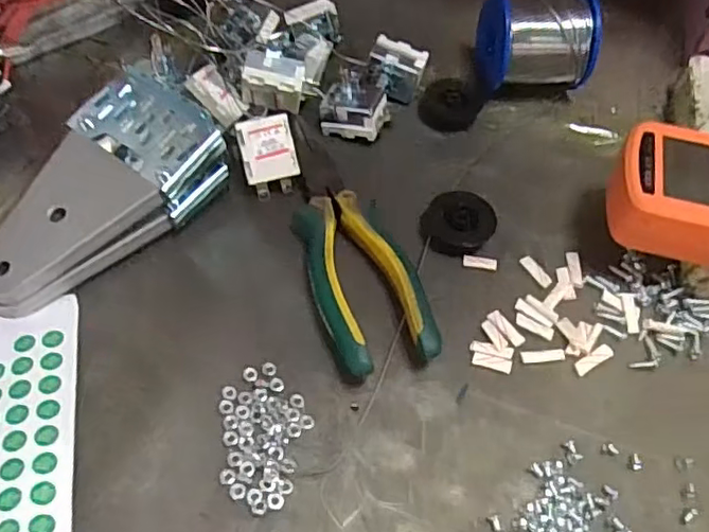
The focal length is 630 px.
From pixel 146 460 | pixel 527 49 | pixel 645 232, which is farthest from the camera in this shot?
pixel 527 49

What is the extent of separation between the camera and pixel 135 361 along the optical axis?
30.7 centimetres

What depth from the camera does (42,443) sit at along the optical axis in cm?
27.9

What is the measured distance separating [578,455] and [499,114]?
9.29 inches

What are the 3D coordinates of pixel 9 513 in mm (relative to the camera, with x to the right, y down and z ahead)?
(-140, 101, 258)

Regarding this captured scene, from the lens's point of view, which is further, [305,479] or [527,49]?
[527,49]

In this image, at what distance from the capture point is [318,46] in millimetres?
414

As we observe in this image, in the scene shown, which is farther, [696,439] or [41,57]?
[41,57]

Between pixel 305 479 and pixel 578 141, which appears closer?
pixel 305 479

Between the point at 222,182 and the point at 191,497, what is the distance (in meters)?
0.169

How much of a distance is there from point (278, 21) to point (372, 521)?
1.071 ft

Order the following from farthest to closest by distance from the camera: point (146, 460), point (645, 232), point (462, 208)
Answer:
point (462, 208)
point (645, 232)
point (146, 460)

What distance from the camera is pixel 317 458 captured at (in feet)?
0.946

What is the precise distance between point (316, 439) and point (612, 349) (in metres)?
0.157

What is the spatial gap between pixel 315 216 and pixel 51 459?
17.1cm

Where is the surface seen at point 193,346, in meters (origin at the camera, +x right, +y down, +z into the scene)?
(-0.080, 0.040, 0.316)

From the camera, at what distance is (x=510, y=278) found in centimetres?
35.3

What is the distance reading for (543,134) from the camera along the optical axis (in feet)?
1.386

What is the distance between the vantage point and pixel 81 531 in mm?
261

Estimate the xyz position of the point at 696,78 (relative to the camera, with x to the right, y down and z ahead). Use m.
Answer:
(0.225, -0.123, 0.417)

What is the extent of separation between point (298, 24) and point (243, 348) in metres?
0.233

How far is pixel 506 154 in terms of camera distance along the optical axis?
1.345 ft

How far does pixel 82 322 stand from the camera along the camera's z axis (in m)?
0.320
